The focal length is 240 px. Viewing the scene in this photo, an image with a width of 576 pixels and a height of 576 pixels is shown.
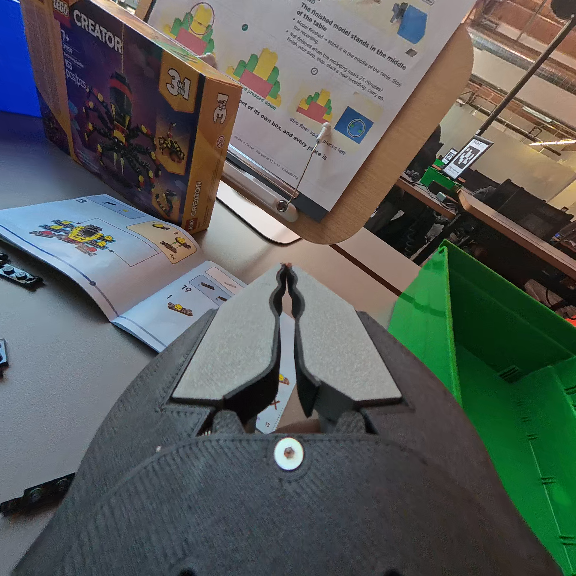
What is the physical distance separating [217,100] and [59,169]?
0.623 ft

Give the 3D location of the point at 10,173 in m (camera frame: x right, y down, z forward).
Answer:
(-0.247, -0.102, 0.215)

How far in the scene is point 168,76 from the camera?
175 millimetres

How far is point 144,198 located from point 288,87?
184 mm

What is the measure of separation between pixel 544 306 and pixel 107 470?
1.354 ft

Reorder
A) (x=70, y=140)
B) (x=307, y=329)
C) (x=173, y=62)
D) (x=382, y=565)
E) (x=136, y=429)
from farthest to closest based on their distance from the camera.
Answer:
(x=70, y=140) > (x=173, y=62) > (x=307, y=329) > (x=136, y=429) > (x=382, y=565)

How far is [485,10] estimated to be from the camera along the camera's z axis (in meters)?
4.328

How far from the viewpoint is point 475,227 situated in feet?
4.879

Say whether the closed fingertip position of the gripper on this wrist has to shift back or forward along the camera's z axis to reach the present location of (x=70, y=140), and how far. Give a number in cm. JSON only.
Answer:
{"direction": "forward", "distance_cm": 9.9}

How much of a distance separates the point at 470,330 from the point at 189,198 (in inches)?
15.19

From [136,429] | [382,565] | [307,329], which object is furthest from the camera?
[307,329]

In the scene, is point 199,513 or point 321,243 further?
point 321,243

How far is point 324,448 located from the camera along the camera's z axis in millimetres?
51

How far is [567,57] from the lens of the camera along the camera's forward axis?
4179 millimetres

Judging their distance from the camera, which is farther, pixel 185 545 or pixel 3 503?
pixel 3 503

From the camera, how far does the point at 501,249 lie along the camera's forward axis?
151.9 cm

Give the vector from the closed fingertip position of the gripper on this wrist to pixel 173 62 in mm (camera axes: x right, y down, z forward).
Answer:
(-79, -143, 16)

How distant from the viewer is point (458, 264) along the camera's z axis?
1.008 ft

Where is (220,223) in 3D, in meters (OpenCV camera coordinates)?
(-0.085, -0.081, 0.303)

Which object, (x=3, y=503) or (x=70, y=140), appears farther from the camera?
(x=70, y=140)

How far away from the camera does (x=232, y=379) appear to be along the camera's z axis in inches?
2.71

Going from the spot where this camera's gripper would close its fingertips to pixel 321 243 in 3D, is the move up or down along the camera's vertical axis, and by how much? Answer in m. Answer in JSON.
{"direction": "up", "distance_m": 0.034}

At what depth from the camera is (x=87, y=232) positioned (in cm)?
19.1

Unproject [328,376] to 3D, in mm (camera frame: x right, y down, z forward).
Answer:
(12, 26, 70)

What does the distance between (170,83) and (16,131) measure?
0.221 meters

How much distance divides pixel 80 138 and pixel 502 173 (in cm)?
677.2

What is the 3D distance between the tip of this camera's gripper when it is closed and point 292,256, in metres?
0.171
